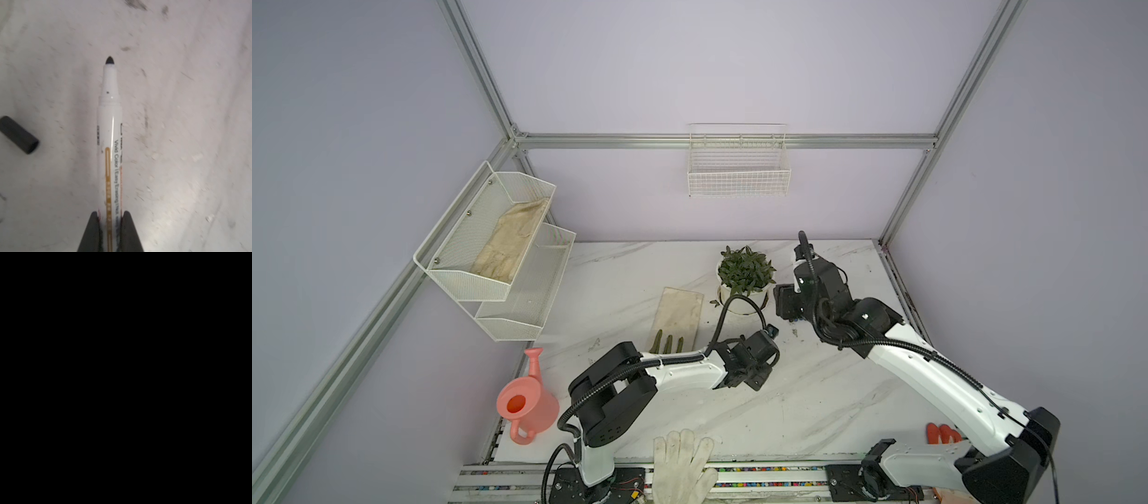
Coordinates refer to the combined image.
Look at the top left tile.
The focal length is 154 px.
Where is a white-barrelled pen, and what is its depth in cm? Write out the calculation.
Pixel: (110, 145)
Endpoints: (97, 164), (121, 164)
Size in pixels = 121 − 97 = 24 px
True size ≈ 1.3 cm
Distance from the camera = focal length × true size ÷ size in pixels = 154 × 1.3 ÷ 24 = 8.3 cm
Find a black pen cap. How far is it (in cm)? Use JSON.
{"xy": [18, 134], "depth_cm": 12.2}
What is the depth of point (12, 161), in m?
0.131
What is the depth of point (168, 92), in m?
0.136
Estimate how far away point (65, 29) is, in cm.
14.3
